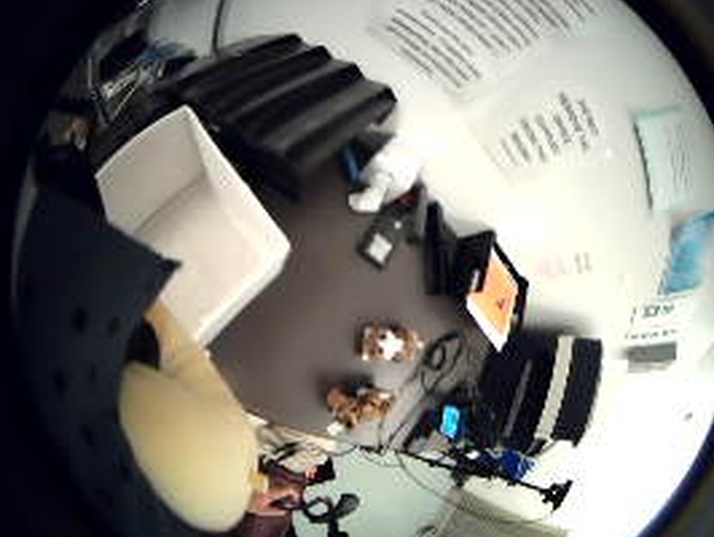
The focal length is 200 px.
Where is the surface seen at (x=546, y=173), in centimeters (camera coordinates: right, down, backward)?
(43.9, -22.5, -31.9)

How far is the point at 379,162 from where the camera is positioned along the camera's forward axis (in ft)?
1.381

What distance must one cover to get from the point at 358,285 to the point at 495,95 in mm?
527

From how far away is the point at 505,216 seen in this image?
0.501 meters

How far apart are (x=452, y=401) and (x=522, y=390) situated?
529 mm

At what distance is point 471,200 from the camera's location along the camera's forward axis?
53.0 cm

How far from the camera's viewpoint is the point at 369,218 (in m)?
0.532

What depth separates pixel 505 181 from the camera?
41.2 cm

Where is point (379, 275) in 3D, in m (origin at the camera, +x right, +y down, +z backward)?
(0.059, 0.018, -0.526)

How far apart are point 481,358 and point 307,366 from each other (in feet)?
2.181

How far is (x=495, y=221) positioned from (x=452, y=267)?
0.683 feet

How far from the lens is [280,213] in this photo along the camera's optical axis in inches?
17.40

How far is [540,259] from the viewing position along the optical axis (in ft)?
1.762

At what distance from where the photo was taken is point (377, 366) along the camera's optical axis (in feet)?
1.605

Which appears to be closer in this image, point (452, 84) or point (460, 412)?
point (452, 84)

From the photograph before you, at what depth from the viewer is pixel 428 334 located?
571 mm

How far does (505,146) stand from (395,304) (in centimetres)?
48.5

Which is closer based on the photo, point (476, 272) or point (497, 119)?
point (497, 119)

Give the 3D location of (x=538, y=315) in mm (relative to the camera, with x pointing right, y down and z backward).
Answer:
(943, 259, -800)

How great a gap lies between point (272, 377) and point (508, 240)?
78.4 centimetres

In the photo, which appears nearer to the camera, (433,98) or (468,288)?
(433,98)
